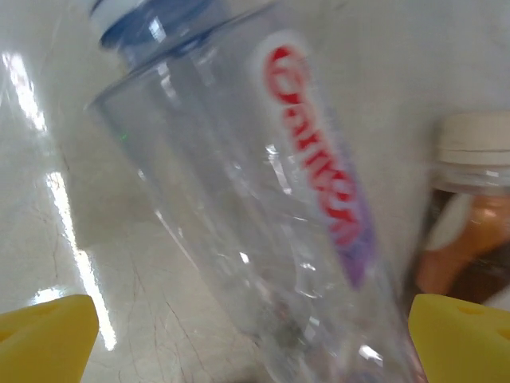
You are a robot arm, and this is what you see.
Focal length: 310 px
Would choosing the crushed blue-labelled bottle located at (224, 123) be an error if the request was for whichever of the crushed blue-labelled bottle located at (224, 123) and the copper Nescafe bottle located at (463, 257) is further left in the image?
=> no
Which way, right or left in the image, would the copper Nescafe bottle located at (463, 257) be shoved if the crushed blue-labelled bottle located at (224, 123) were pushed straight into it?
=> right
